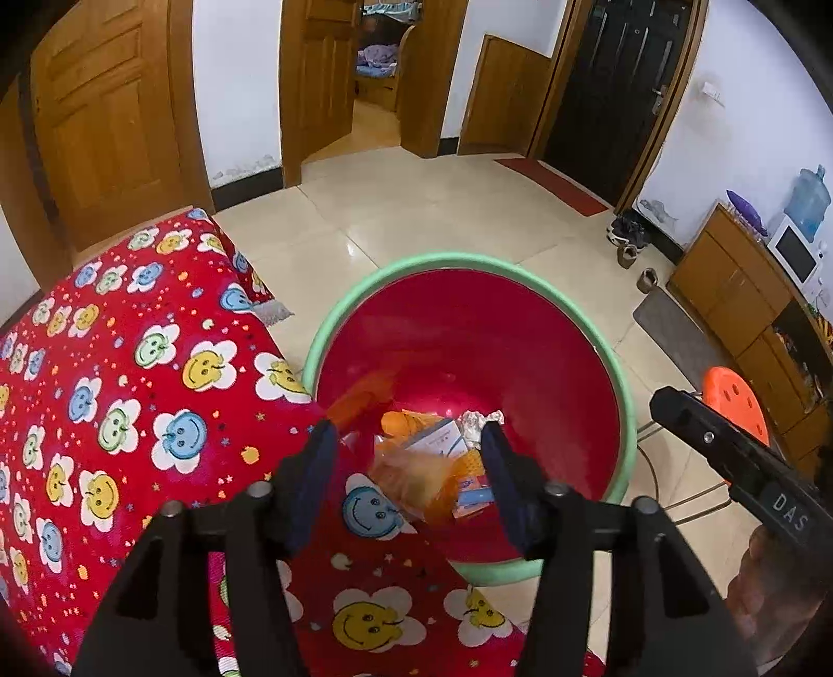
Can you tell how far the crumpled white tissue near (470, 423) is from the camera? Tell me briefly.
That's 0.387 m.
